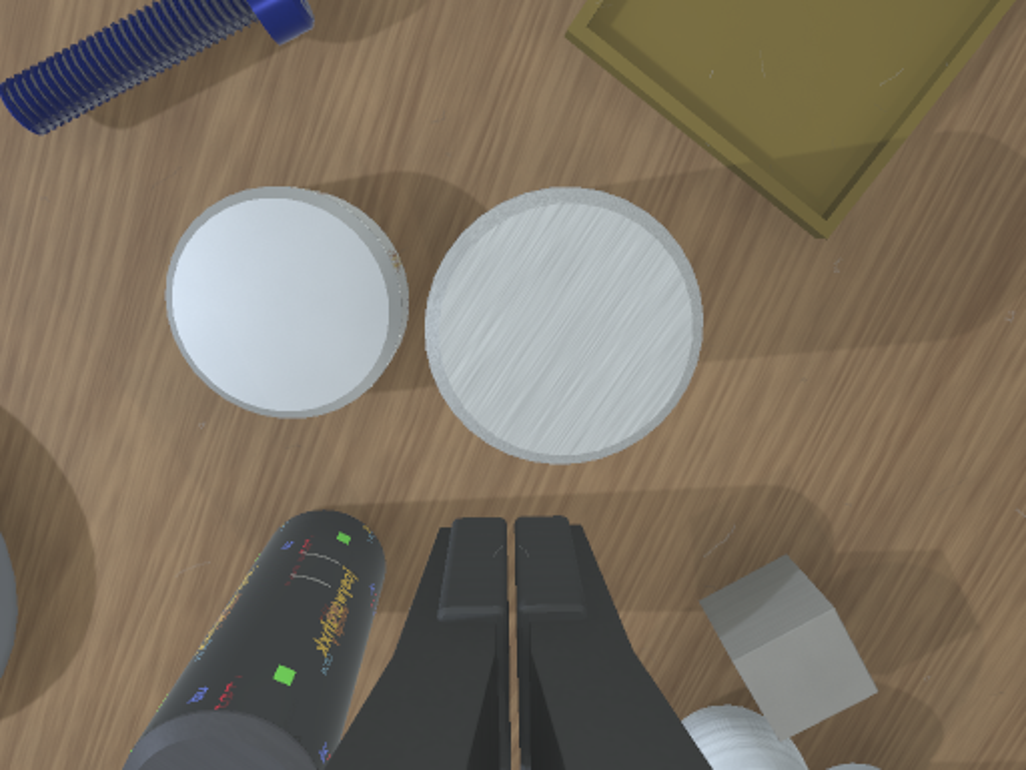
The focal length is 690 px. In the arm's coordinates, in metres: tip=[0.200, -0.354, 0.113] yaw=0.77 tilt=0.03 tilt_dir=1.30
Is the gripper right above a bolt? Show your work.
Bolt: at (139, 55)
Where the gripper would land: (497, 402)
Error right in the image ≈ -0.118 m
Error up in the image ≈ 0.103 m
Image right, in the arm's axes = (cos(yaw), sin(yaw)) = (cos(0.77), sin(0.77)) = (0.718, 0.696)
Image up, in the arm's axes = (-sin(yaw), cos(yaw)) = (-0.696, 0.718)
Move = error right × image right + error up × image up = -0.118 × (0.718, 0.696) + 0.103 × (-0.696, 0.718) = (-0.156, -0.008) m
Goal = tip + move = (0.200, -0.354) + (-0.156, -0.008) = (0.044, -0.362) m
Length of the move = √((-0.156)² + (-0.008)²) = 0.156 m
Lined up (within 0.02 m)? 0.156 ≥ 0.02, so no
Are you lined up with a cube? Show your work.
Cube: at (788, 646)
Where the gripper would land: (497, 402)
Error right in the image ≈ 0.115 m
Error up in the image ≈ -0.123 m
Image right, in the arm's axes = (cos(yaw), sin(yaw)) = (cos(0.77), sin(0.77)) = (0.718, 0.696)
Image up, in the arm's axes = (-sin(yaw), cos(yaw)) = (-0.696, 0.718)
Move = error right × image right + error up × image up = 0.115 × (0.718, 0.696) + (-0.123) × (-0.696, 0.718) = (0.168, -0.008) m
Goal = tip + move = (0.200, -0.354) + (0.168, -0.008) = (0.368, -0.362) m
Length of the move = √(0.168² + (-0.008)²) = 0.168 m
Lined up (within 0.02 m)? 0.168 ≥ 0.02, so no
